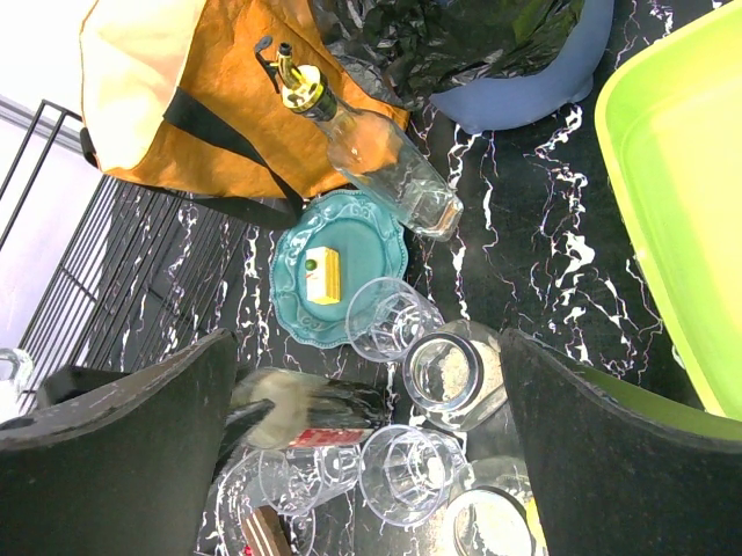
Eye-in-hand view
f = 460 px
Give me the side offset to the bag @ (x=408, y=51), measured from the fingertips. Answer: Right by 2.6 cm
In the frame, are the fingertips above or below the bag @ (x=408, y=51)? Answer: Below
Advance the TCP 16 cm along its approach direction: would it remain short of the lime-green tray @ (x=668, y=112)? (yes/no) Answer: Yes
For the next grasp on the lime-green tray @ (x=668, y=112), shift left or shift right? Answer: Right
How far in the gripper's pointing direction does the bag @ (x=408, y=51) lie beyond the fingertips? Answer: About 25.2 cm
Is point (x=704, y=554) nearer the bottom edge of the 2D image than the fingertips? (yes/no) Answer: Yes
